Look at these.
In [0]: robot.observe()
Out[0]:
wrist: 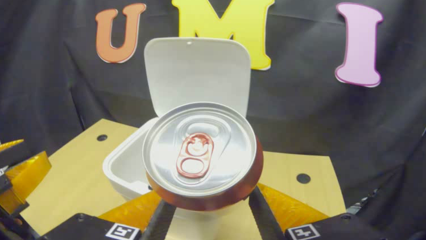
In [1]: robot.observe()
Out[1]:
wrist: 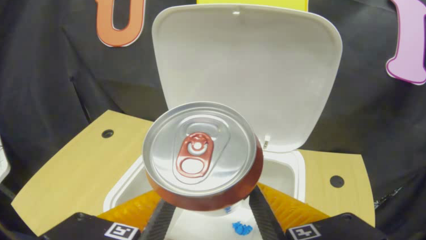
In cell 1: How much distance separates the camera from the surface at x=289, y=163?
About 20.7cm

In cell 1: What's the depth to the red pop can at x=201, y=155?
About 9.8cm

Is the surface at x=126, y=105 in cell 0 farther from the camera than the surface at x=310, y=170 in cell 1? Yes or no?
Yes

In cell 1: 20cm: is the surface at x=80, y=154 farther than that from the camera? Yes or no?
Yes

